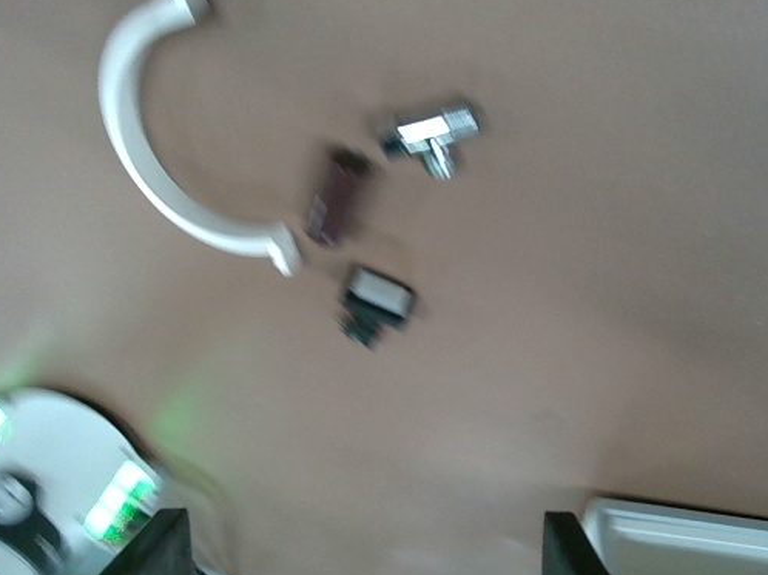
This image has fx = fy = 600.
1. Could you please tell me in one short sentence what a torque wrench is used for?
A torque wrench is used to tighten bolts or nuts to a specific torque.
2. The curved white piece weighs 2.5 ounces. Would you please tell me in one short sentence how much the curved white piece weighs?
The curved white piece weighs 2.5 ounces.
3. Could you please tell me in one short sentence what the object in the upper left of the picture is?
It is a curved white piece that looks like a handle.
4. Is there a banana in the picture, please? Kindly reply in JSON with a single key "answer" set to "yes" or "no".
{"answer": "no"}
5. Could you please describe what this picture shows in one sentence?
A slightly blurry view of a brownish surface shows a curved white piece, three small components near the middle, a round white object with bright green lights at the lower left, a pale-edged object at the lower right, and two dark gripper tips at the bottom edge.
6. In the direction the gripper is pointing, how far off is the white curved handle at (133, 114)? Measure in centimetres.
About 24.5cm.
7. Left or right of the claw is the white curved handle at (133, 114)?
Left.
